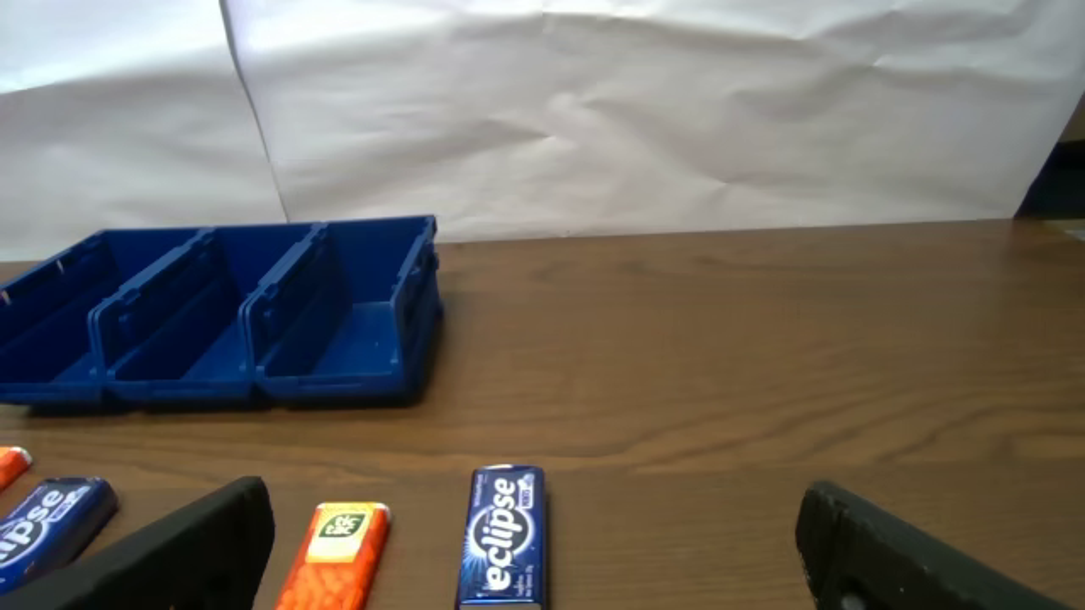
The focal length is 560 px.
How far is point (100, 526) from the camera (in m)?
0.300
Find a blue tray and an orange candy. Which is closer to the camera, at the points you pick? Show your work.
Blue tray: at (216, 314), depth ≈ 46.4 cm
Orange candy: at (329, 578), depth ≈ 25.3 cm
Compare the depths: 25.3 < 46.4
Closer to the camera: orange candy
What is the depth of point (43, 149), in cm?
57.0
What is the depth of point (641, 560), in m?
0.271
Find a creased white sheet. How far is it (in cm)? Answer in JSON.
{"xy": [133, 146], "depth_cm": 56.3}
